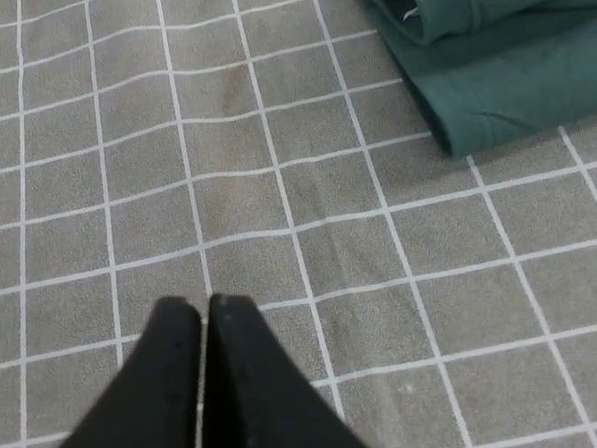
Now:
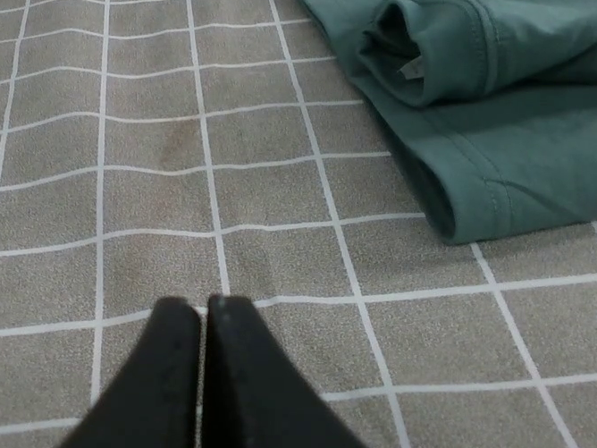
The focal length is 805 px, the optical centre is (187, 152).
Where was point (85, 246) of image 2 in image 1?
[179, 187]
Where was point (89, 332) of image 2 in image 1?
[197, 254]
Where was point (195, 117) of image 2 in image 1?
[243, 63]
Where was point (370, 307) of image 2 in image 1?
[394, 215]
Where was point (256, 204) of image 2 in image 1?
[302, 139]
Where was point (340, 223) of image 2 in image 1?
[367, 148]
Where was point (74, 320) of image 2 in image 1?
[184, 247]
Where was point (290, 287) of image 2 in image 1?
[335, 208]
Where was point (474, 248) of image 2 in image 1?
[468, 158]
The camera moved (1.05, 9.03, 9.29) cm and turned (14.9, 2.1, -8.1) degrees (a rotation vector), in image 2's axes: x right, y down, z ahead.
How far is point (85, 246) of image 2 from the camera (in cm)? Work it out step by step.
Match in image 1: (179, 187)
Lens distortion: small
With the camera's turn undone = (179, 187) rotated by (-14.9, -2.1, 8.1) degrees = (128, 400)
Disparity in y = 400 - 246 = 154 px
Pixels from centre = 400 - 152 = 248 px
Depth = (focal length * move down - pixels from centre * move ahead) / disparity = (805 * 9.03 - 248 * 9.29) / 154 = (7269.15 - 2303.92) / 154 = 4965.23 / 154 = 32.2 cm
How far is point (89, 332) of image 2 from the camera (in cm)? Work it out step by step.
Match in image 1: (197, 254)
Lens distortion: small
With the camera's turn undone = (197, 254) rotated by (-14.9, -2.1, 8.1) degrees = (136, 477)
Disparity in y = 477 - 332 = 145 px
Pixels from centre = 477 - 152 = 325 px
Depth = (focal length * move down - pixels from centre * move ahead) / disparity = (805 * 9.03 - 325 * 9.29) / 145 = (7269.15 - 3019.25) / 145 = 4249.9 / 145 = 29.3 cm
